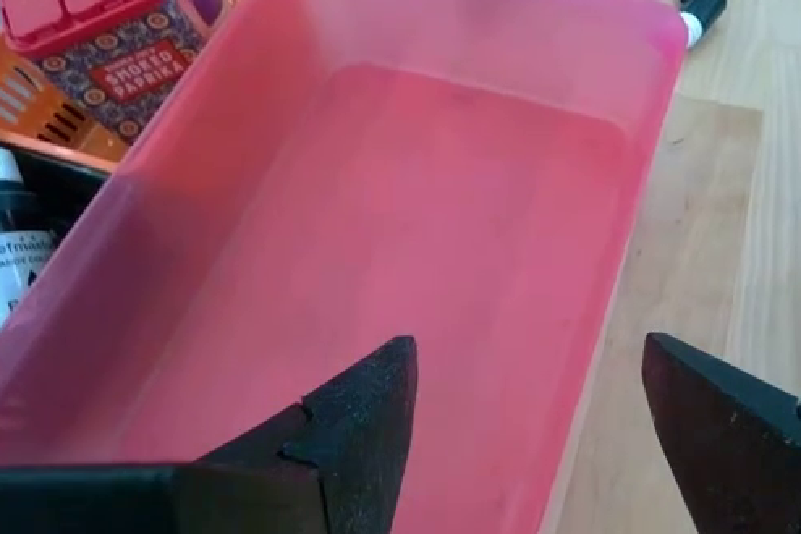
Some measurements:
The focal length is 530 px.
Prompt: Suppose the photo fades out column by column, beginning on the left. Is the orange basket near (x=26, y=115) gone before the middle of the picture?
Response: yes

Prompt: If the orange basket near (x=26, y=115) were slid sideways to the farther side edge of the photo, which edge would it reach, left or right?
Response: right

